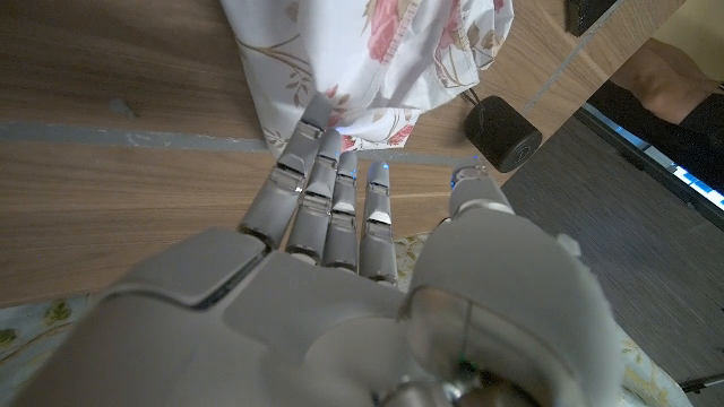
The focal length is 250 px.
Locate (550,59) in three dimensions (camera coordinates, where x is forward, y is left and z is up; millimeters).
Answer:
(428, -314, 241)

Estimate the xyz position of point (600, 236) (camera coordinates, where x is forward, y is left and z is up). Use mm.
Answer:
(1429, -1332, -129)

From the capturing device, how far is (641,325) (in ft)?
4.348

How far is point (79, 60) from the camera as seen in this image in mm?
191

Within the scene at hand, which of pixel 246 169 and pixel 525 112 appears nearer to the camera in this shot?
pixel 246 169

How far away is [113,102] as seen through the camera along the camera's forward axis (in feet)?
0.713

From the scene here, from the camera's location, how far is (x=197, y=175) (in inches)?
11.83

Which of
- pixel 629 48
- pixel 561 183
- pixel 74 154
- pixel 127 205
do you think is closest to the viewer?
pixel 74 154

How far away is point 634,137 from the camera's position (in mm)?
1307

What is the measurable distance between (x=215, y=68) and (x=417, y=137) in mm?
297

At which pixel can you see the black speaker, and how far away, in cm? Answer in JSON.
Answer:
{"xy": [505, 133], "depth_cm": 39.5}

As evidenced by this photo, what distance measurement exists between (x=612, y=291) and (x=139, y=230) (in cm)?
201.0

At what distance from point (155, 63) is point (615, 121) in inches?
75.61

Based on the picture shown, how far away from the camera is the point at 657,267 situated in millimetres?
1288

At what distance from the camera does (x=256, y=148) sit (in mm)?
307

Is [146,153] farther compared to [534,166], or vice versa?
[534,166]

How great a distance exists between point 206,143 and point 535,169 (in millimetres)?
1882

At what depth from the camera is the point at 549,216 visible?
5.208 ft
